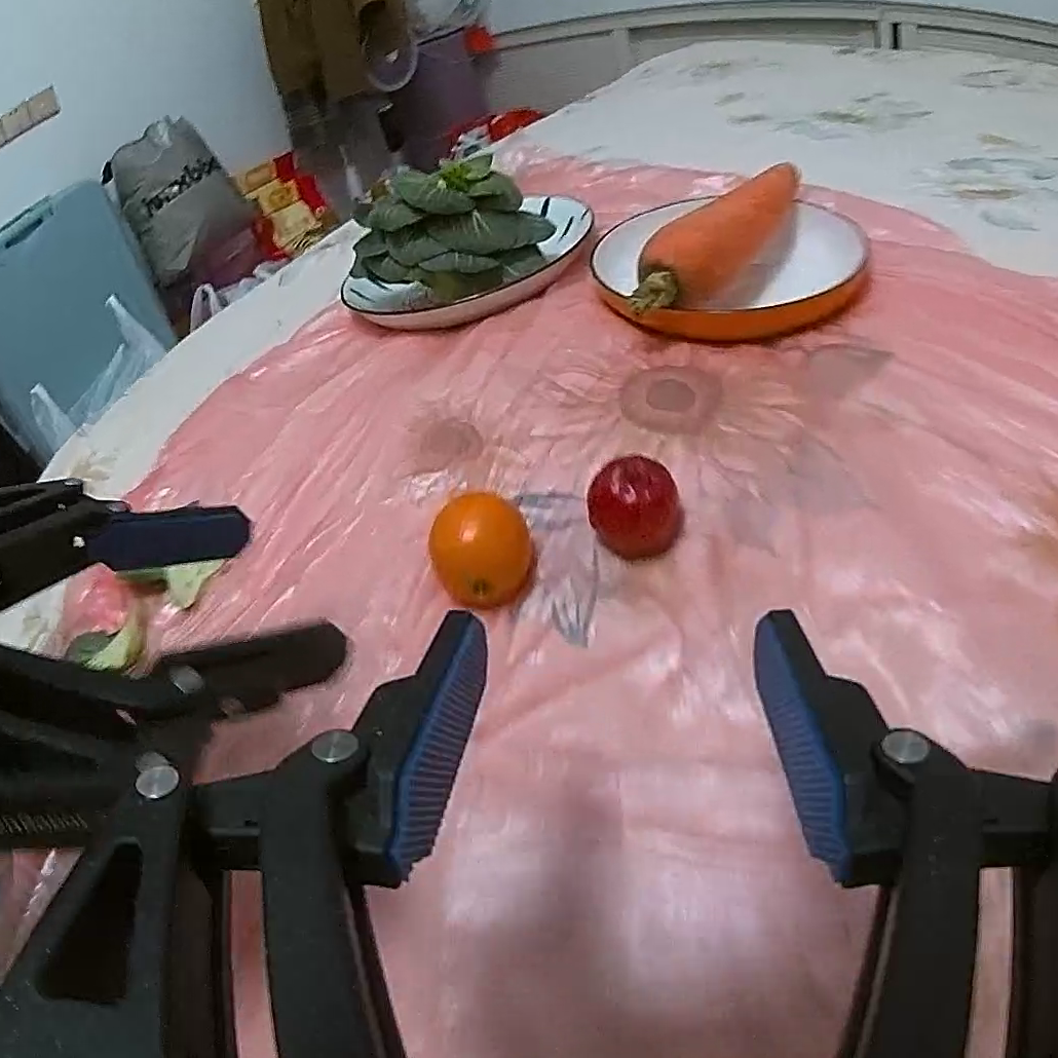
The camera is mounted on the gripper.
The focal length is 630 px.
Q1. Can you estimate how wide the small red fruit actually is? No need to be exact.
A1. Roughly 3 cm.

Q2. camera to the orange distance pls
No need to be exact.
A2. Estimated at 22 cm.

Q3. Guess how far the small red fruit is from the lens. No need to be exact.
A3. Its depth is about 22 cm.

